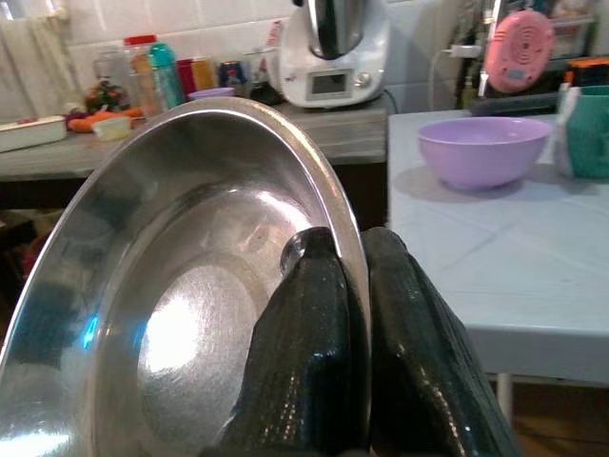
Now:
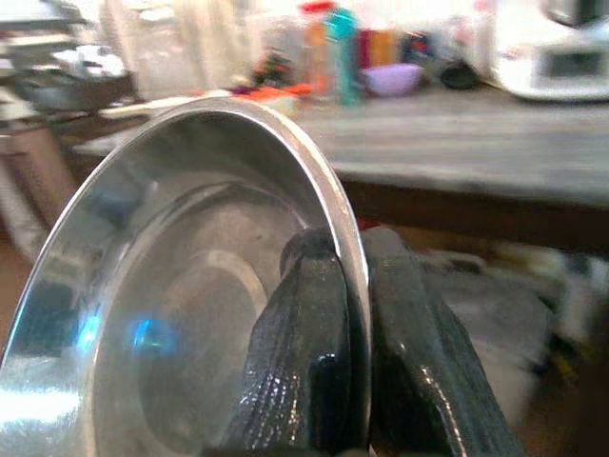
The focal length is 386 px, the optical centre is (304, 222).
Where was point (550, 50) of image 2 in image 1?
[313, 74]
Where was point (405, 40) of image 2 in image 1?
[222, 68]
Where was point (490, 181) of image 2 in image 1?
hidden
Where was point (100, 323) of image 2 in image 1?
moved
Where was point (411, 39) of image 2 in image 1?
[227, 67]
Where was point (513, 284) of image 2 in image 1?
hidden
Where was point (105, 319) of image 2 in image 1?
moved
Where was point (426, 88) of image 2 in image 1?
hidden
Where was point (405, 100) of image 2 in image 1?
hidden
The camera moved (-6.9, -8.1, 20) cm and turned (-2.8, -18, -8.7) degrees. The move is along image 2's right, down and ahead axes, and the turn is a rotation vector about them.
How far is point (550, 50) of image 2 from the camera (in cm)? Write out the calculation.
Same point in image 1: (313, 74)
Lens distortion: small
Without the rotation = (313, 74) rotated by (2.8, 18, 8.7) degrees = (467, 54)
Shift in x = 467 − 550 = -83 px
Pixels from centre = 467 − 304 = 163 px
Depth = (focal length × move right − pixels from centre × move ahead) ÷ shift = (386 × (-6.9) − 163 × 20) ÷ (-83) = (-2663.4 − 3260) ÷ (-83) = -5923.4 ÷ (-83) = 71.4 cm
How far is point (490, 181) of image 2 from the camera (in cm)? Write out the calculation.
Same point in image 1: hidden, so can't triangulate
Depth by eye ≈ 44.8 cm
